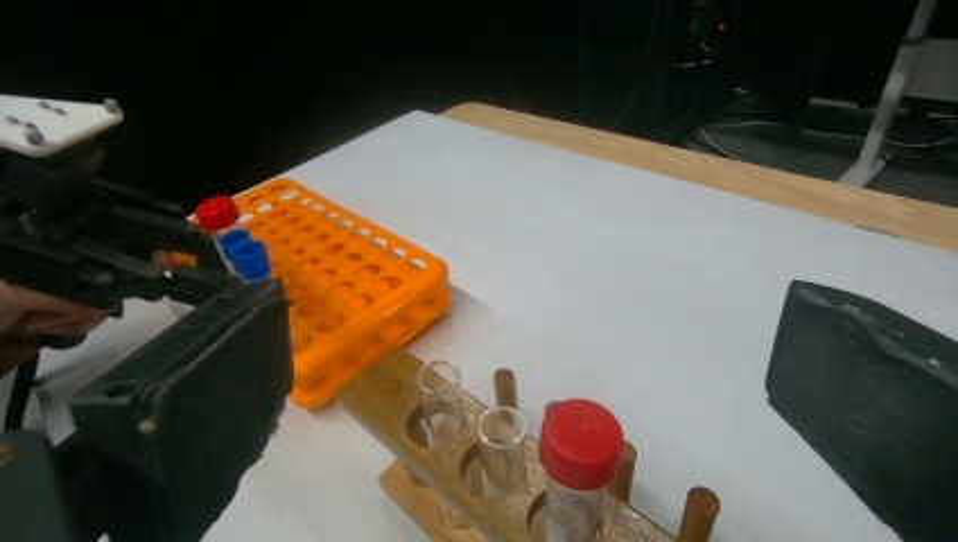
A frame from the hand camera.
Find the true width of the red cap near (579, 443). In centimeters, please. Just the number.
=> 2.0
